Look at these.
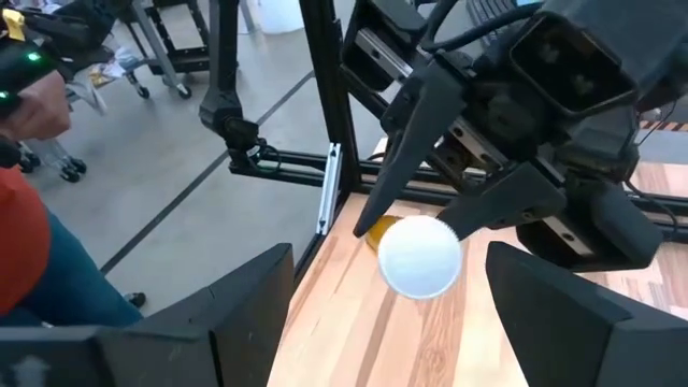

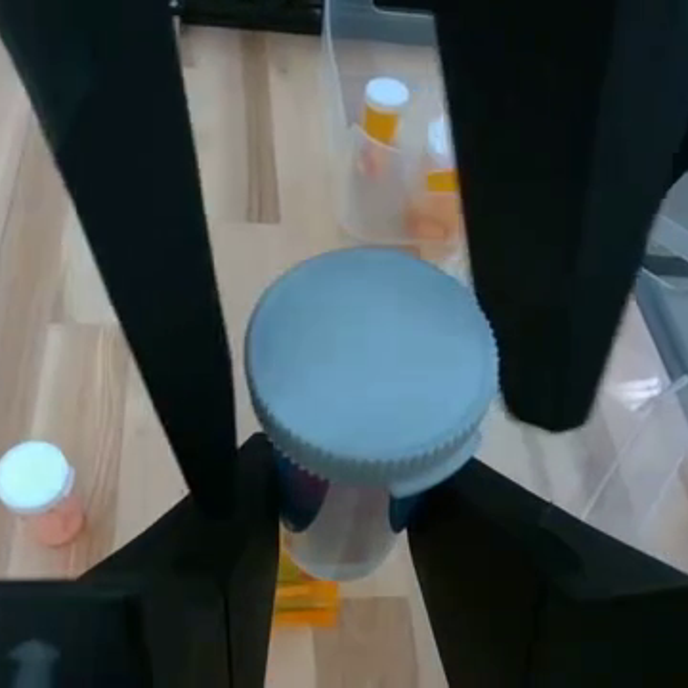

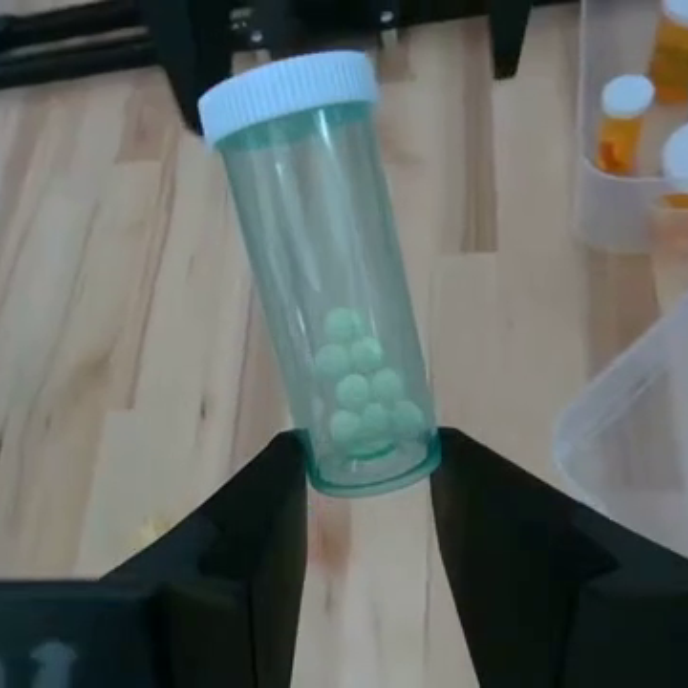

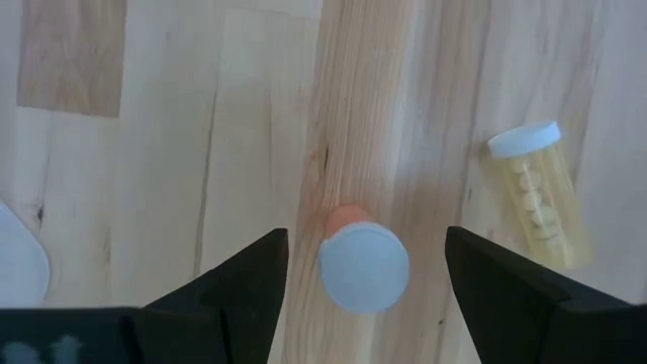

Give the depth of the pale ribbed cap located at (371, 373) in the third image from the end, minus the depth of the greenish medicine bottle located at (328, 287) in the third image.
-0.031 m
